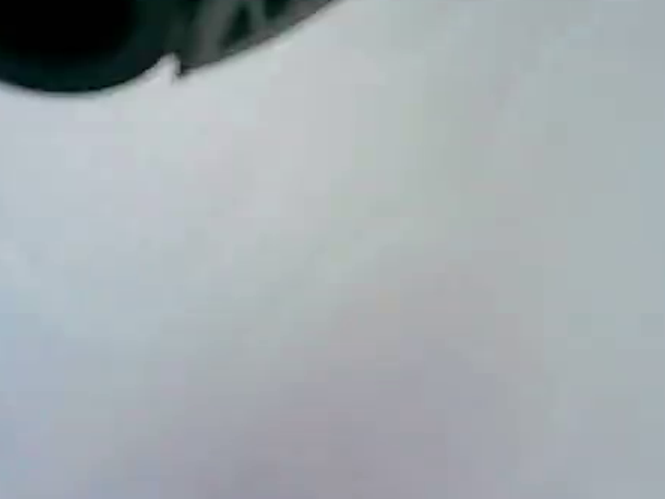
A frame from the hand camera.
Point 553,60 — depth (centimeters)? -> 31.5 cm
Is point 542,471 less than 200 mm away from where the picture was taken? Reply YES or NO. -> NO
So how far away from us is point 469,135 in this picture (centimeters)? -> 30.5 cm
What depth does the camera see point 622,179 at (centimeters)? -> 30.6 cm
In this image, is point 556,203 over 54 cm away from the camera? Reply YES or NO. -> NO
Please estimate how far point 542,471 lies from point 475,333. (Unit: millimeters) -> 61 mm
